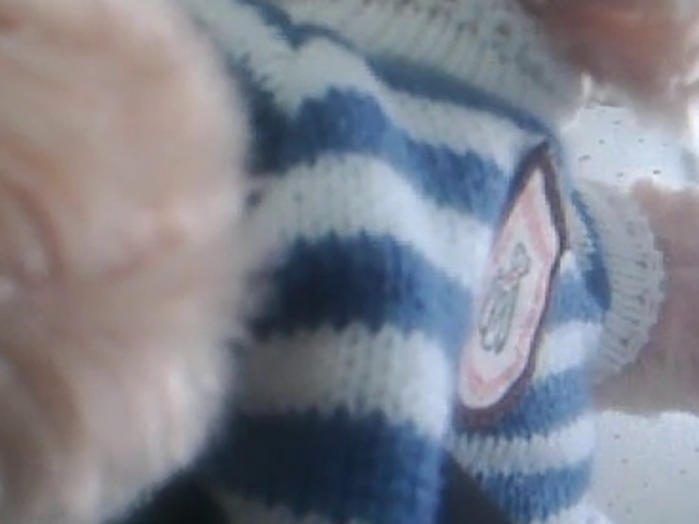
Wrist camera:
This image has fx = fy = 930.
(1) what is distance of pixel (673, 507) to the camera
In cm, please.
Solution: The depth is 38.8 cm.
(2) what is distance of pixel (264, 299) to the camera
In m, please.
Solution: Maybe 0.085 m.
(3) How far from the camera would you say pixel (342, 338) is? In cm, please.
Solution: Pixel (342, 338) sits about 8.3 cm away.
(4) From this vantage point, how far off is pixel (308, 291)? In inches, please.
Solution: Its depth is about 3.3 in.
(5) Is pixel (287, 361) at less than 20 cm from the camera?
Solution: Yes
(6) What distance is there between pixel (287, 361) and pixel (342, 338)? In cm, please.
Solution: My estimate is 0.5 cm.
